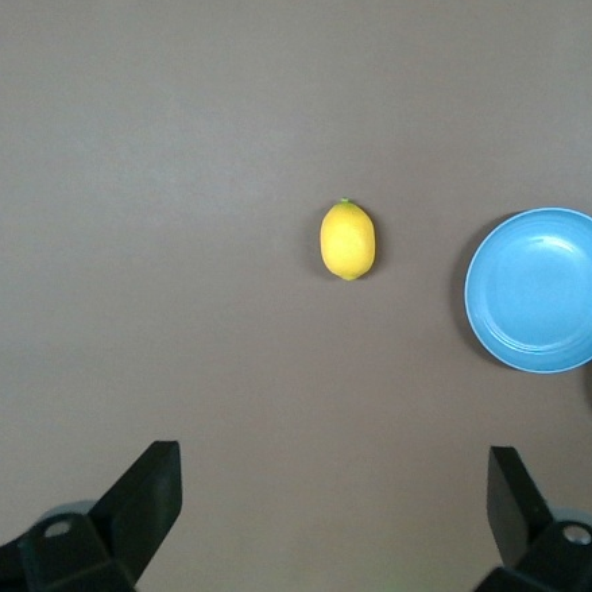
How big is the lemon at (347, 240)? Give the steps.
True span ≈ 9.1 cm
Endpoints: (347, 200), (347, 279)
Apparent span = 279 - 200 = 79 px
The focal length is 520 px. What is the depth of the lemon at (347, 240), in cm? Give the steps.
Distance = focal length · true span / apparent span = 520 · 9.1 / 79 = 59.9 cm
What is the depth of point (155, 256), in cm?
64.2
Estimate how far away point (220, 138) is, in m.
0.623
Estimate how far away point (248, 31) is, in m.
0.606
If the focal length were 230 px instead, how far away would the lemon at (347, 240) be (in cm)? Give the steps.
Distance = focal length · true span / apparent span = 230 · 9.1 / 79 = 26.5 cm
